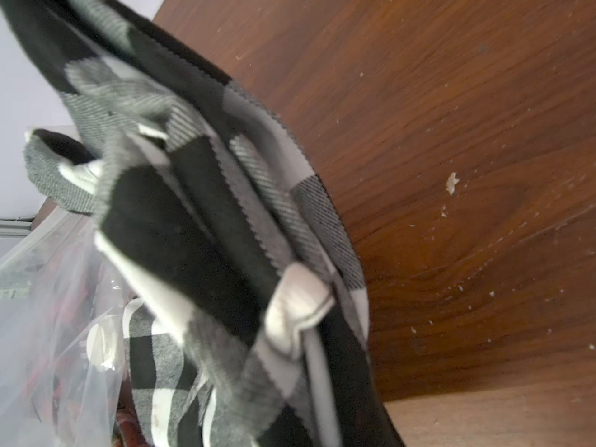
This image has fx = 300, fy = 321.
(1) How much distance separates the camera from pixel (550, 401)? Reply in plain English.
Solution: The camera is separated from pixel (550, 401) by 12.7 centimeters.
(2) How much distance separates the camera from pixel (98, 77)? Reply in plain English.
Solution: The camera is separated from pixel (98, 77) by 6.8 centimeters.
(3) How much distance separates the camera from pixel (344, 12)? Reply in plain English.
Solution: The camera is separated from pixel (344, 12) by 23.6 centimeters.
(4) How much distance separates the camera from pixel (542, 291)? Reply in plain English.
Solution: The camera is separated from pixel (542, 291) by 13.5 centimeters.
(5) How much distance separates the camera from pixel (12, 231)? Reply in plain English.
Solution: The camera is separated from pixel (12, 231) by 74.8 centimeters.
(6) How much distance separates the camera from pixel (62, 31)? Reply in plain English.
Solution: The camera is separated from pixel (62, 31) by 6.7 centimeters.
